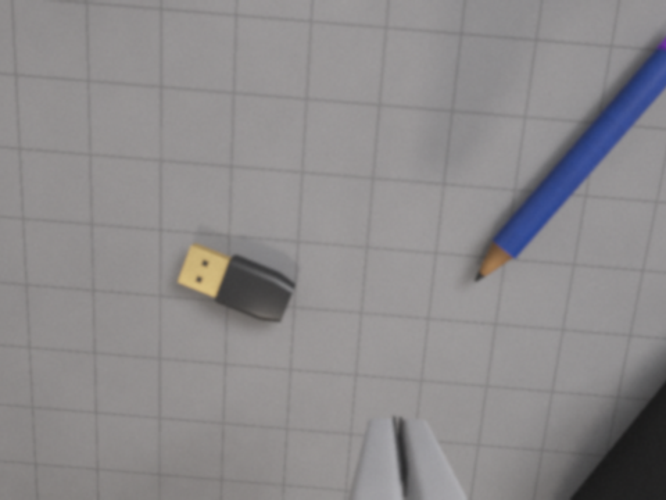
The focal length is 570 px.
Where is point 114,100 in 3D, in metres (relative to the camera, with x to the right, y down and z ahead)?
(-0.062, -0.042, 0.164)

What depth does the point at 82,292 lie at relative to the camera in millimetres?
178

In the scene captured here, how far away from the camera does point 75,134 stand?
167mm

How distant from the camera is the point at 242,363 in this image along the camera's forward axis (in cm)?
18.0

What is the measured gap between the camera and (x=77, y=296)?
0.178 m

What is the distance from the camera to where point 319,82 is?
0.523 feet

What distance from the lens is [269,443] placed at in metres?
0.185

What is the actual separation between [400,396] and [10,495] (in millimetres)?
135

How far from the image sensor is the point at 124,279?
6.92 inches

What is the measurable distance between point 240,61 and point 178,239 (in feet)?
0.180

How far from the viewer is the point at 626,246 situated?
0.164 m

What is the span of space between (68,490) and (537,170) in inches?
7.19

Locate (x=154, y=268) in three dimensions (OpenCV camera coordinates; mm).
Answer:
(-54, 6, 174)

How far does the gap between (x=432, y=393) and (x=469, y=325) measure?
25 millimetres
